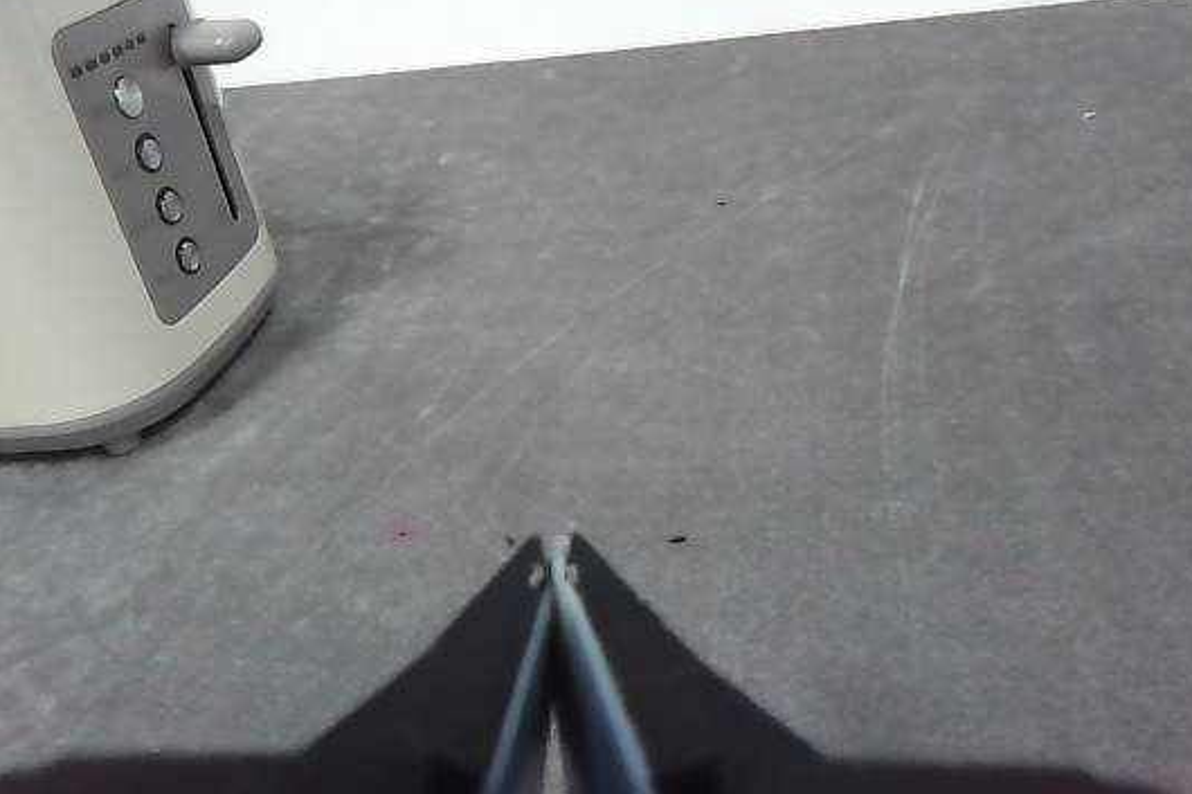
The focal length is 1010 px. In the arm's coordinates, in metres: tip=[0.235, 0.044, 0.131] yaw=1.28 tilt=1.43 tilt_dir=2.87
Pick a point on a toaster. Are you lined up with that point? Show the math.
Toaster: pixel (50, 262)
Going straight down, the gripper lands: below the image
Offset right in the image ≈ -0.175 m
Offset up in the image ≈ 0.222 m
Image right, in the arm's axes = (cos(yaw), sin(yaw)) = (cos(1.28), sin(1.28)) = (0.287, 0.958)
Image up, in the arm's axes = (-sin(yaw), cos(yaw)) = (-0.958, 0.287)
Move = offset right × image right + offset up × image up = -0.175 × (0.287, 0.958) + 0.222 × (-0.958, 0.287) = (-0.263, -0.104) m
Target = tip + move = (0.235, 0.044) + (-0.263, -0.104) = (-0.028, -0.060) m
Distance to move = √((-0.263)² + (-0.104)²) = 0.283 m
Lined up (within 0.02 m)? 0.283 ≥ 0.02, so no
